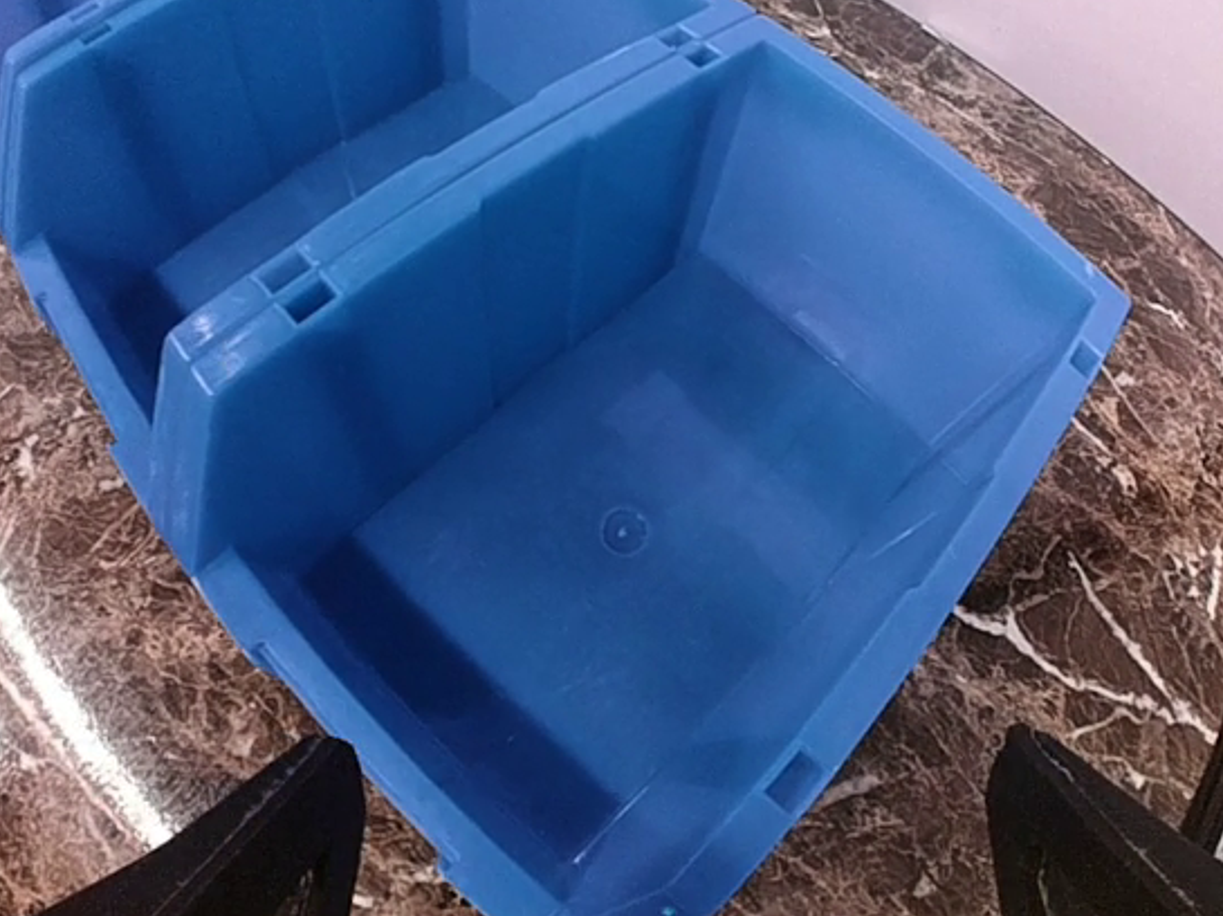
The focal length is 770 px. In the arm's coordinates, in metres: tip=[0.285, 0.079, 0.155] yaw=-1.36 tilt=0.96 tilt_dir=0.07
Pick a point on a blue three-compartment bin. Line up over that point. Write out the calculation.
Blue three-compartment bin: at (582, 385)
Spot straight below the gripper: (586, 784)
Offset right in the image ≈ -0.007 m
Offset up in the image ≈ 0.141 m
Image right, in the arm's axes = (cos(yaw), sin(yaw)) = (cos(-1.36), sin(-1.36)) = (0.209, -0.978)
Image up, in the arm's axes = (-sin(yaw), cos(yaw)) = (0.978, 0.209)
Move = offset right · image right + offset up · image up = -0.007 · (0.209, -0.978) + 0.141 · (0.978, 0.209) = (0.136, 0.036) m
Target = tip + move = (0.285, 0.079) + (0.136, 0.036) = (0.421, 0.115) m
Length of the move = √(0.136² + 0.036²) = 0.141 m
Already lined up (within 0.02 m)? 0.141 ≥ 0.02, so no
